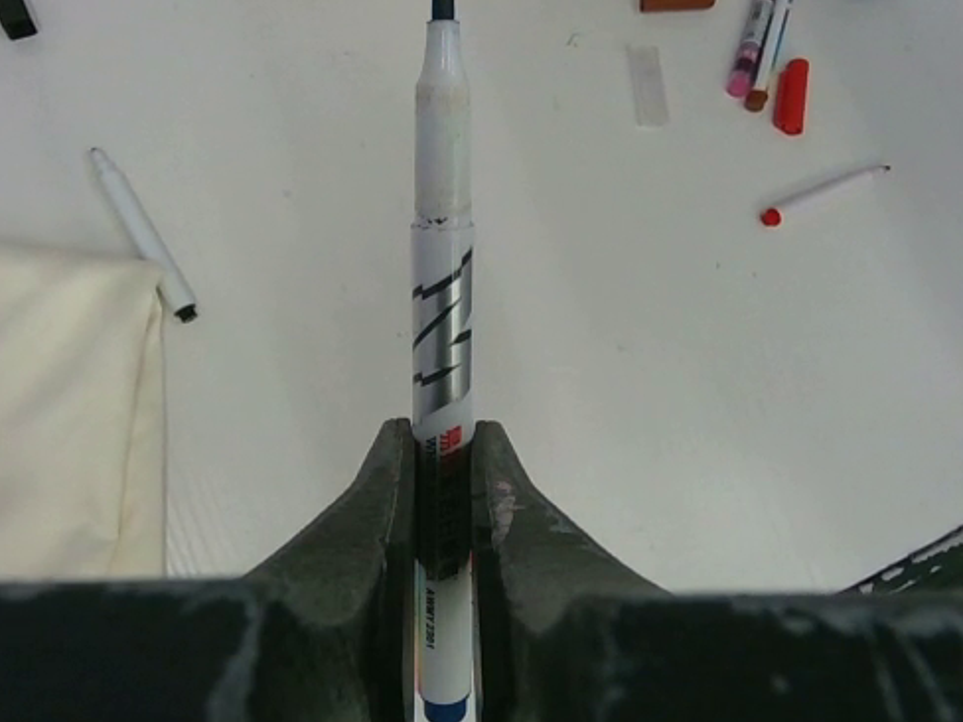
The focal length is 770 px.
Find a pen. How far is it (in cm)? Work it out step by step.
Position in the image: (176, 294)
Opposite edges: (100, 148), (189, 320)
Size in the image = sqrt((189 - 100)^2 + (320 - 148)^2) = 194 px
Real size ≈ 8.3 cm
Depth = focal length * real size / size in the image = 770 * 8.3 / 194 = 32.9 cm
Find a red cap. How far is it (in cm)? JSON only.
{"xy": [794, 83], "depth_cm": 40.6}
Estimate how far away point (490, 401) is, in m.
0.35
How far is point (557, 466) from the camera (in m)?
0.35
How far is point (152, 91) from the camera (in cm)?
33.7
